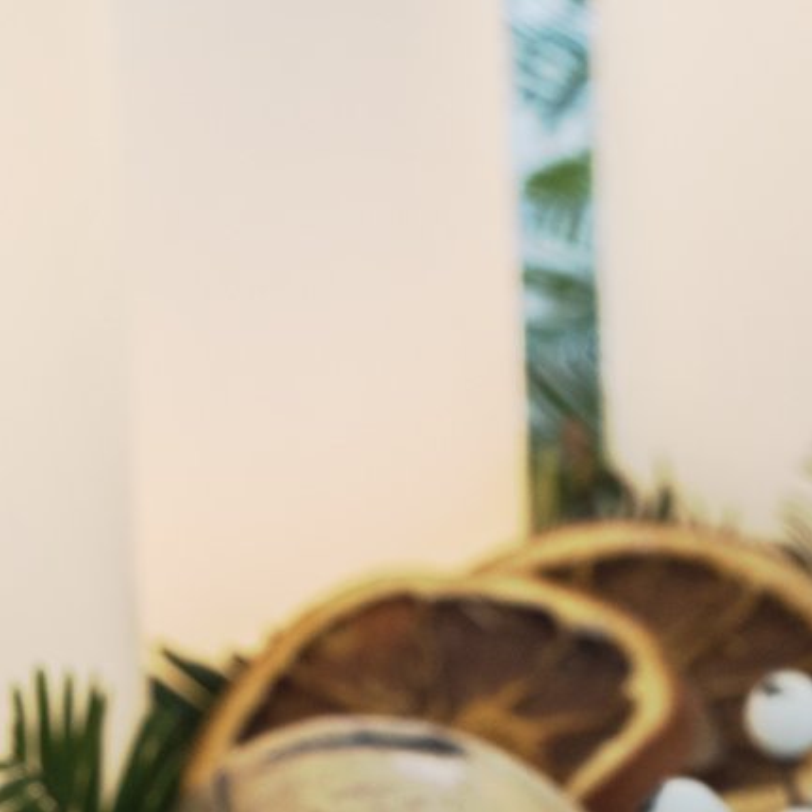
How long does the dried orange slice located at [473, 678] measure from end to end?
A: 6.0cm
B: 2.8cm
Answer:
A: 6.0cm
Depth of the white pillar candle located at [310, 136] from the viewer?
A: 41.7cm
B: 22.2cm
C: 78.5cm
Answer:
C: 78.5cm
